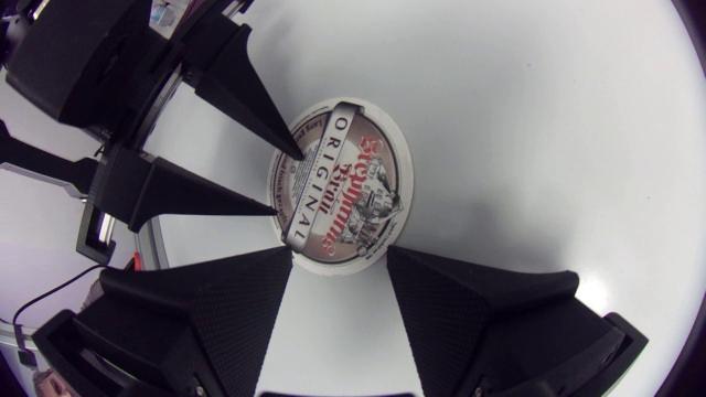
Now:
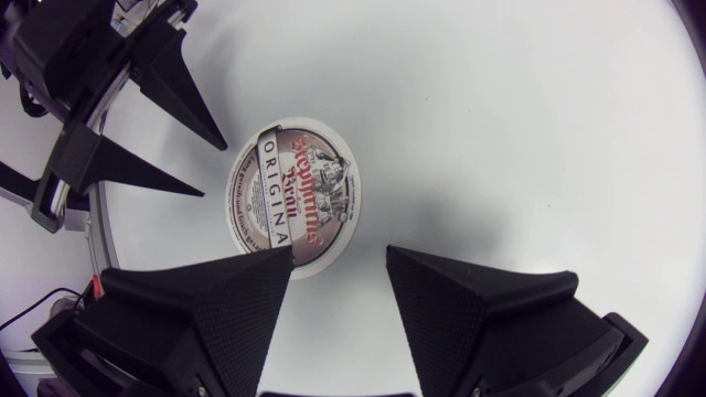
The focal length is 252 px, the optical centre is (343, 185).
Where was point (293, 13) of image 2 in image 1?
out of view
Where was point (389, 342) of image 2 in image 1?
hidden
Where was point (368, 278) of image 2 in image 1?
hidden
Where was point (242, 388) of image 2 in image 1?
on the gripper
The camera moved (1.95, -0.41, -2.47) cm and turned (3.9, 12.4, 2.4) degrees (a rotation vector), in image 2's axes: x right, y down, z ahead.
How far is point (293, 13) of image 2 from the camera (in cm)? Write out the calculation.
Match in image 1: out of view, so can't triangulate
Depth ≈ 17.5 cm
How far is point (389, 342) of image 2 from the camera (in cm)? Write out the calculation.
Match in image 1: hidden, so can't triangulate
Depth ≈ 11.6 cm
